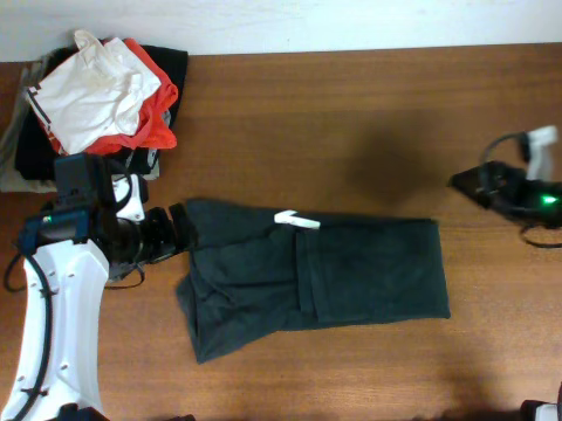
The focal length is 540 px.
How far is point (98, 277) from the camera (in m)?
0.53
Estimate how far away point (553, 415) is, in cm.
64.5
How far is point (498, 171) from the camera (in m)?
0.71
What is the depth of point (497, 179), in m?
0.71
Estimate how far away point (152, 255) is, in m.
0.71
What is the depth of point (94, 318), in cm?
49.9
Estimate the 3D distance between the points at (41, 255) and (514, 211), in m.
0.56
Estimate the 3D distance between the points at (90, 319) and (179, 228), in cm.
24.9
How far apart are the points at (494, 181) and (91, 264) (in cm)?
49.6
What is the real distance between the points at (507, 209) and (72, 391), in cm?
54.4
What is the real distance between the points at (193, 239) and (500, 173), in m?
0.42
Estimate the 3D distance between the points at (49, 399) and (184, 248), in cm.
32.3
